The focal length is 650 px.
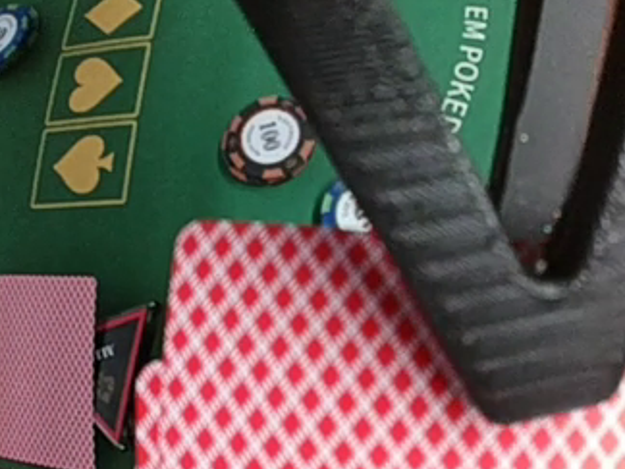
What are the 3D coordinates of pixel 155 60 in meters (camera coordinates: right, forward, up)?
(-0.082, 0.324, 0.090)

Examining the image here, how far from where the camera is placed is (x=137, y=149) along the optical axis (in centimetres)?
31.1

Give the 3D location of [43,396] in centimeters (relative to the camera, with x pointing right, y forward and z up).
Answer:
(-12.7, 27.9, -7.1)

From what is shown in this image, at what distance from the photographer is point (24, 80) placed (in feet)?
1.11

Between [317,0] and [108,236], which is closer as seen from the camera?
[317,0]

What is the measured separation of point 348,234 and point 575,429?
0.107 ft

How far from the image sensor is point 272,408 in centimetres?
6.9

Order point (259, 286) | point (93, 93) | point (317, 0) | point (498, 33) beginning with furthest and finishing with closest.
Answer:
point (93, 93), point (498, 33), point (259, 286), point (317, 0)

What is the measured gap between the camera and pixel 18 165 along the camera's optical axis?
323 millimetres

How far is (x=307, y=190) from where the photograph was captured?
11.43 inches

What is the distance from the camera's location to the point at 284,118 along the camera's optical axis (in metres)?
0.29

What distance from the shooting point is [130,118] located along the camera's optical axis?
0.32m

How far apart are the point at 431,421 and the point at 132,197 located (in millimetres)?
262

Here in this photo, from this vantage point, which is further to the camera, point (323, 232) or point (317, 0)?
point (323, 232)

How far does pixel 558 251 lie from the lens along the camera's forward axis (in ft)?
0.19

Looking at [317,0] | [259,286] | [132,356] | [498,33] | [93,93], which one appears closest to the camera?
[317,0]

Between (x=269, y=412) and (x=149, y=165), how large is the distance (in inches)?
10.09

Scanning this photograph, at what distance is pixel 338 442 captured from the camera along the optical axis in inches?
2.63

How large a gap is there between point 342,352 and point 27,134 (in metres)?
0.31

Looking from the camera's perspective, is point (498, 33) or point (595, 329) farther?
point (498, 33)

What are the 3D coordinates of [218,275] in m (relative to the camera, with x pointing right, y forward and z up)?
(-0.010, 0.072, -0.004)

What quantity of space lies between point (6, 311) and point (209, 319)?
260 millimetres
